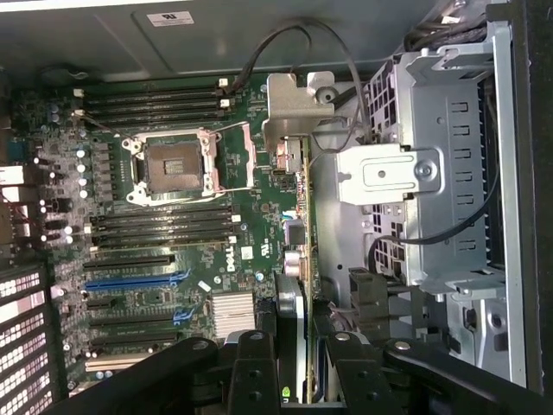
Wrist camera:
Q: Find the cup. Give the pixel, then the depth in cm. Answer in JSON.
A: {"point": null, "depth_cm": null}
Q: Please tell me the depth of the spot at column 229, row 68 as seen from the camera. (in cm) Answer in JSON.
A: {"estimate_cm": 34}
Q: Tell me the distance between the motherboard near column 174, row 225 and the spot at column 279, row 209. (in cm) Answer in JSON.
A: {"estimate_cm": 11}
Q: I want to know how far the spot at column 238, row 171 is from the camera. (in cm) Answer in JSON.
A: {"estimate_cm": 35}
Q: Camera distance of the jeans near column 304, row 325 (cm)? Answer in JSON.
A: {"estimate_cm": null}
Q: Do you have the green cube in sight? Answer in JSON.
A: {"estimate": false}
